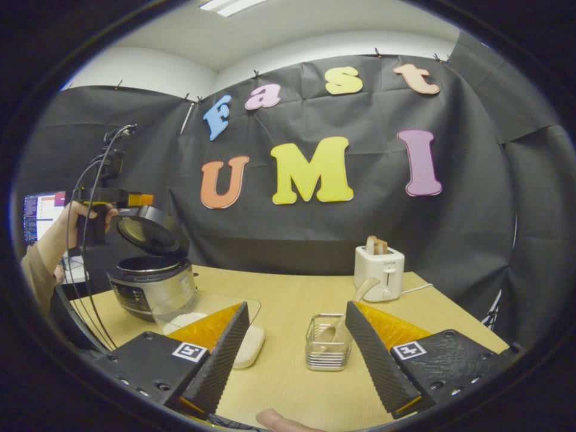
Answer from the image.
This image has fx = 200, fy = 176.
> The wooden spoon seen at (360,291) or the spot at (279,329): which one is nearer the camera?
The wooden spoon seen at (360,291)
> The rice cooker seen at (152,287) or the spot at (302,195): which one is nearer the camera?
The rice cooker seen at (152,287)
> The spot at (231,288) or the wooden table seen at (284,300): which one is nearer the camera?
The wooden table seen at (284,300)
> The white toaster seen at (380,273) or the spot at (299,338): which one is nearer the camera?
The spot at (299,338)
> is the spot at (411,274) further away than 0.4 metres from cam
Yes
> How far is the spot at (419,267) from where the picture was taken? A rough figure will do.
About 25 inches
